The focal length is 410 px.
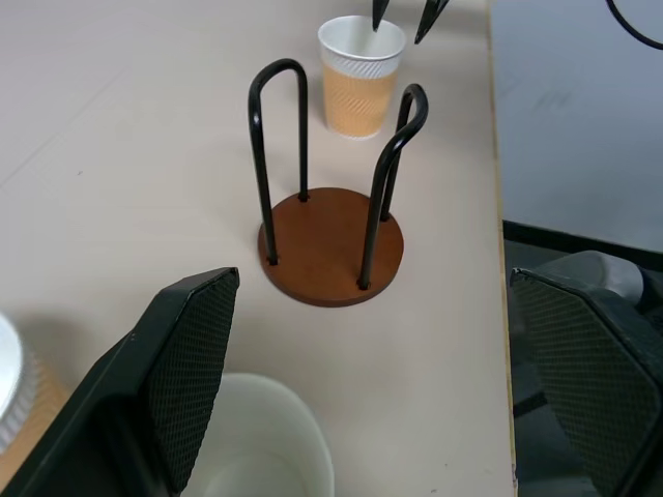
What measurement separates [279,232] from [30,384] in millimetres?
173

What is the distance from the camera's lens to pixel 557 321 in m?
0.08

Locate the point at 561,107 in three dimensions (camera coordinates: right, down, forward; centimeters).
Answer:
(47.2, -29.4, 83.0)

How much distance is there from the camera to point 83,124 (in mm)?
376

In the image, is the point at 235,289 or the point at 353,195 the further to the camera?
the point at 353,195

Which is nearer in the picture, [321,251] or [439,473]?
[439,473]

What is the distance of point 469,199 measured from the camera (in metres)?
0.33

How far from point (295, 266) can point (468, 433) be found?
0.481 feet

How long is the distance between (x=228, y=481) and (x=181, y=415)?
0.536 feet

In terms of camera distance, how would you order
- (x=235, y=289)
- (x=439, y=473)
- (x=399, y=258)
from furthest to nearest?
(x=399, y=258) → (x=439, y=473) → (x=235, y=289)

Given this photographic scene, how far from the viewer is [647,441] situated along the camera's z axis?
0.06 meters

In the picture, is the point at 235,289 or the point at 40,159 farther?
the point at 40,159

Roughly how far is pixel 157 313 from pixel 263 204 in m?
0.17

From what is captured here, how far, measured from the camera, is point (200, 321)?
0.255 feet

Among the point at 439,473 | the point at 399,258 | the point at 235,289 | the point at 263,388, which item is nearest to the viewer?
the point at 235,289

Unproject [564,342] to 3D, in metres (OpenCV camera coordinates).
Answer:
(0.047, 0.018, 0.081)

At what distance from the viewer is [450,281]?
0.29 meters

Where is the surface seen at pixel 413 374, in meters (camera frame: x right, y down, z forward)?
(0.050, 0.075, 0.247)

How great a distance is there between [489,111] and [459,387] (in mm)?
285

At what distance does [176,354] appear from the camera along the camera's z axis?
67 mm

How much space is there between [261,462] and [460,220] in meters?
0.22

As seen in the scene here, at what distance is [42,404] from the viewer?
16.7 centimetres

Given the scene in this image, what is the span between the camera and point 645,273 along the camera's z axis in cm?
41.2
